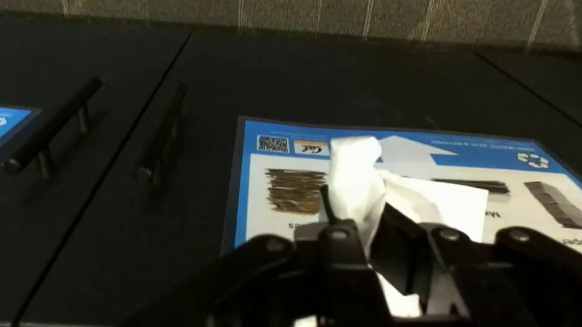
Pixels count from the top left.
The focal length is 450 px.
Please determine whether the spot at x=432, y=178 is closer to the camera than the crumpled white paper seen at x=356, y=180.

No

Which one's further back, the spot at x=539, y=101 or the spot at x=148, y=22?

That would be the spot at x=148, y=22.

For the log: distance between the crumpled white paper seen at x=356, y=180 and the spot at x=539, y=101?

That's roughly 49.5 cm.

